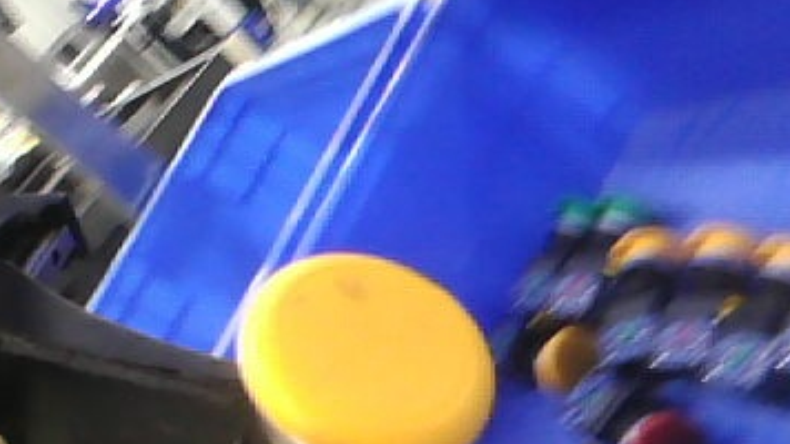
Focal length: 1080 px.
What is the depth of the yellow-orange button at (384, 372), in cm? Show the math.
Physical span ≈ 3.7 cm
Edges: (248, 304), (485, 422)
Span in the image = √((485 - 248)² + (422 - 304)²) = 265 px
Distance from the camera = focal length · physical span / span in the image = 1080 · 3.7 / 265 = 15.1 cm
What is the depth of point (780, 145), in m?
0.55
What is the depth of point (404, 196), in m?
0.66
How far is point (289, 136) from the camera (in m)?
1.05
